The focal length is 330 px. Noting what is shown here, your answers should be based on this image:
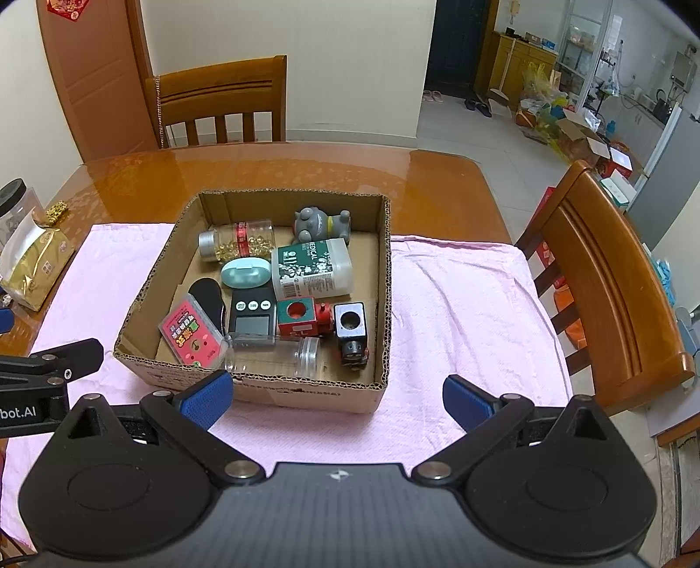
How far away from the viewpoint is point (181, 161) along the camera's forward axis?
570 millimetres

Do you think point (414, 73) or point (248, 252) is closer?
point (248, 252)

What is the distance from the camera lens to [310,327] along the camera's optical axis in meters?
0.302

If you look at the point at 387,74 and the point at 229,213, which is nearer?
the point at 229,213

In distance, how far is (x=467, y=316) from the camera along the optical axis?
14.84 inches

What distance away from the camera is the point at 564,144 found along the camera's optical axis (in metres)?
2.302

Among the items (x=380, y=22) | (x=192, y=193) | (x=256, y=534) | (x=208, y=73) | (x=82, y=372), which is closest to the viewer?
(x=256, y=534)

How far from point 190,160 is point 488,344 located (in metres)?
0.629

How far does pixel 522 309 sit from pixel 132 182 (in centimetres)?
72.9

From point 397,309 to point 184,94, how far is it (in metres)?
0.813

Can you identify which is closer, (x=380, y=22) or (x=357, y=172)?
(x=357, y=172)

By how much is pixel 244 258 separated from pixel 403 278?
0.645 feet

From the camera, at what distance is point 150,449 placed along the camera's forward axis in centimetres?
5.6

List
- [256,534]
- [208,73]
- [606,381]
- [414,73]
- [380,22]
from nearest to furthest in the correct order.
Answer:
[256,534], [606,381], [208,73], [380,22], [414,73]

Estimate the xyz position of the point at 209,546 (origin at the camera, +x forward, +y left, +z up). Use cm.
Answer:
(3.5, 1.9, -3.7)

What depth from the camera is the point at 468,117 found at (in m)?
2.568

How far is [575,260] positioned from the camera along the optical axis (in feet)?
1.426

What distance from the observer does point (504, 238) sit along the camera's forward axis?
0.471m

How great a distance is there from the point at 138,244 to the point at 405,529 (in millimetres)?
525

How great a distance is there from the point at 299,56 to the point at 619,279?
2019 mm

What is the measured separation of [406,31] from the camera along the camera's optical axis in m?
1.392

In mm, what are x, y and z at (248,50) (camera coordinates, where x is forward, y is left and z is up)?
(1511, 566, 1546)

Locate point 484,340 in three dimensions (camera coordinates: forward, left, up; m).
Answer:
(0.359, -0.172, -0.047)
